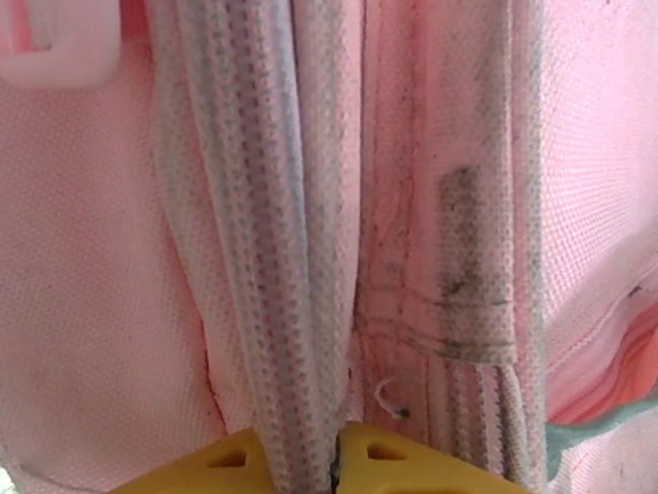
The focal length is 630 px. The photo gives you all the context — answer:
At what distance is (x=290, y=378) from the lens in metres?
0.074

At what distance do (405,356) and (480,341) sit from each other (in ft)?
0.039

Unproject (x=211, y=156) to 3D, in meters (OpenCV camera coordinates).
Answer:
(-0.014, -0.010, 0.071)

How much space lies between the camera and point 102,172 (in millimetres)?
88

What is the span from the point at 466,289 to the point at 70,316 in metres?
0.060

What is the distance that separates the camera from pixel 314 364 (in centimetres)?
7.6

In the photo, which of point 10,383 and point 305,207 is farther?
point 10,383

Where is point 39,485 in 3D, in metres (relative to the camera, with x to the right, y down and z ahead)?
(-0.051, 0.042, 0.108)

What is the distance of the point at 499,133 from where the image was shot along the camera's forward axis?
0.283ft

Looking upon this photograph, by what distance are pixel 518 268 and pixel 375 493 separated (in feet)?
0.121

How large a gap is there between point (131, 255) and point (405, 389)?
0.046 meters

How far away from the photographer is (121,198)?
89 mm

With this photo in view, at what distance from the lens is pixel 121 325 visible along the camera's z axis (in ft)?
0.318

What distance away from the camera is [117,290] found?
0.095 m

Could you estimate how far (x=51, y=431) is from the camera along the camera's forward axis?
0.340 feet

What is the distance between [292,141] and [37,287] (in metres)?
0.050

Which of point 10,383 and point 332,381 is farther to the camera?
point 10,383

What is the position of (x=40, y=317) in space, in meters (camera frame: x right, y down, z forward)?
(-0.045, 0.011, 0.096)

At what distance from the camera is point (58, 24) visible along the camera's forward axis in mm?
73
